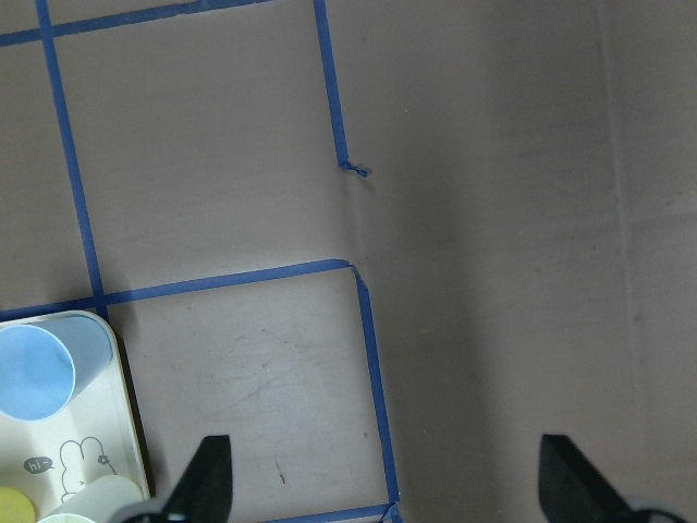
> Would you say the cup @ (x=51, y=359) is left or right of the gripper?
Left.
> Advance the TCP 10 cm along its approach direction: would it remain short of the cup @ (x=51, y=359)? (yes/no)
Yes.
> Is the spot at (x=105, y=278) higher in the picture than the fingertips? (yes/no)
Yes.
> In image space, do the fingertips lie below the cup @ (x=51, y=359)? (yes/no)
Yes.
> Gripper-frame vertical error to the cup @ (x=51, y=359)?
Down: 6.3 cm.
